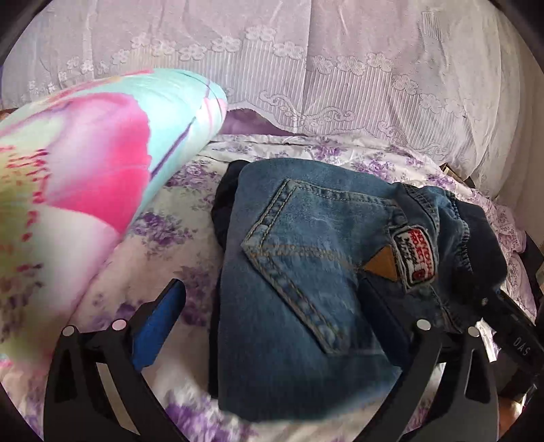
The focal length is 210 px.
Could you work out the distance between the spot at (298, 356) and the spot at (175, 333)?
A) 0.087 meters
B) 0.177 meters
A) 0.087 meters
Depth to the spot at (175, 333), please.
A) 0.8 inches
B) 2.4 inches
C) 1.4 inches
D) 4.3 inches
D) 4.3 inches
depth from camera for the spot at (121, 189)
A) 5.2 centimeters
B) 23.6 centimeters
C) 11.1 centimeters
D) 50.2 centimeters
C) 11.1 centimeters
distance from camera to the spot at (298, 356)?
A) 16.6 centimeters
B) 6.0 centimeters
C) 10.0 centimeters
B) 6.0 centimeters
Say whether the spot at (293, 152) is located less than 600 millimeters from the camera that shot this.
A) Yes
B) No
A) Yes
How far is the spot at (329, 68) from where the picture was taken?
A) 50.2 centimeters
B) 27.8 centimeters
B) 27.8 centimeters
